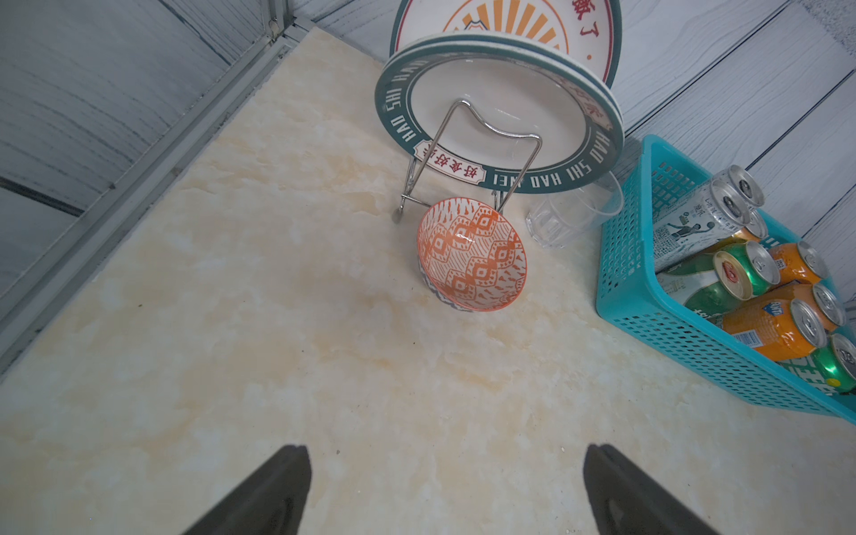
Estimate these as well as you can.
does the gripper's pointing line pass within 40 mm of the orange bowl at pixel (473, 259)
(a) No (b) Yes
(a)

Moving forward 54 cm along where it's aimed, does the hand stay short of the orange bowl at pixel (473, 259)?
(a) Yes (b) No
(b)

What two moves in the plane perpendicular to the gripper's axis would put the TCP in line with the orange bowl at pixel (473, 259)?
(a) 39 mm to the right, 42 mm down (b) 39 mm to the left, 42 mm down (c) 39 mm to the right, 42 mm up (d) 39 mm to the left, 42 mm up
(a)

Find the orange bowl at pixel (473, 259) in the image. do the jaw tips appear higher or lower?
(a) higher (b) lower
(b)

